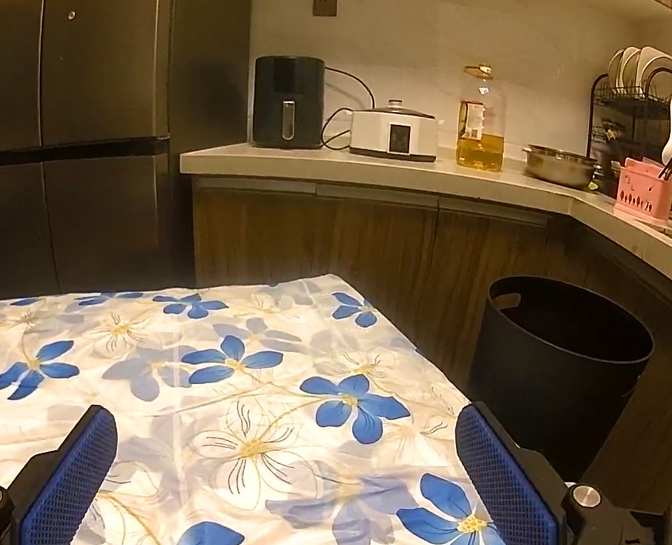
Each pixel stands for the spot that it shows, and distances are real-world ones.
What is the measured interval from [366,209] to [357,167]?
10.4 cm

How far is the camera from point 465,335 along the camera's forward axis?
1.07 m

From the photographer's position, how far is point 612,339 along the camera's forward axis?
0.47m

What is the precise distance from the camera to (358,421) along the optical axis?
1.120 ft

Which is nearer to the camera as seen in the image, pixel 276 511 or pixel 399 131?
pixel 276 511

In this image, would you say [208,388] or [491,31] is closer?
[208,388]

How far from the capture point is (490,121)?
118.7cm

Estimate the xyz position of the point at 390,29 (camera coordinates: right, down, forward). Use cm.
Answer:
(21.7, -87.4, 129.6)

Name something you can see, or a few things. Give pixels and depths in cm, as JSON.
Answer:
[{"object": "floral cloth", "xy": [182, 395], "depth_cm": 33.7}]

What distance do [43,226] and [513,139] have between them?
157.0 centimetres

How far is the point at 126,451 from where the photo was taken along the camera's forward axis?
0.26 m

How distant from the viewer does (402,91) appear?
4.484 ft

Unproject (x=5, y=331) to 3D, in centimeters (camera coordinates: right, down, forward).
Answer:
(-39.9, 6.7, 38.1)

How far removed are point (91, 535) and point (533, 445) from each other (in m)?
0.42

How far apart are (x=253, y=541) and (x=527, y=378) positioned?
30.1cm

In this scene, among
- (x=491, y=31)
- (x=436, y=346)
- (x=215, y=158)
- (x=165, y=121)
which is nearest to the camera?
(x=165, y=121)

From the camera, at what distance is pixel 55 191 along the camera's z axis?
0.88 meters

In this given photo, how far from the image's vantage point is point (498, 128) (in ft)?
3.93
